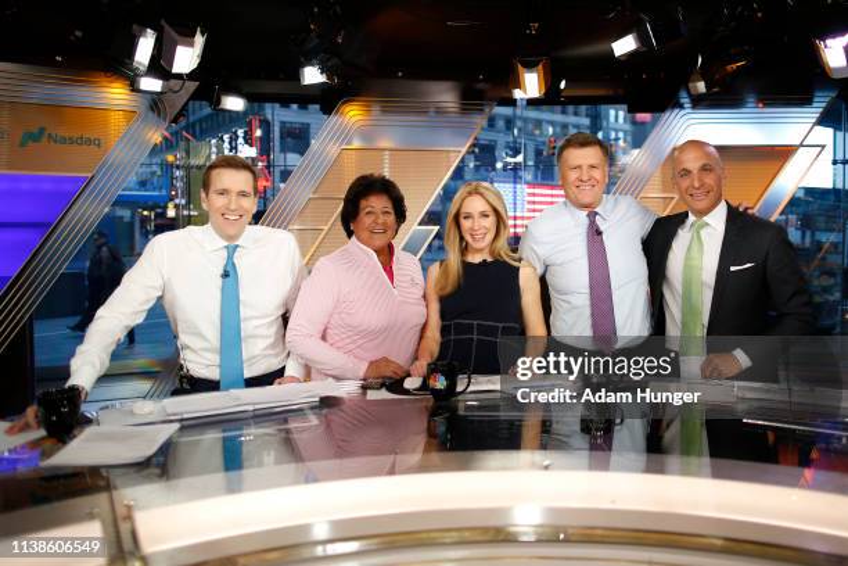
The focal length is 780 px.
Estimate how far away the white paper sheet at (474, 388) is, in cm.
212.3
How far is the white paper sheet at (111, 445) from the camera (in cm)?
146.9
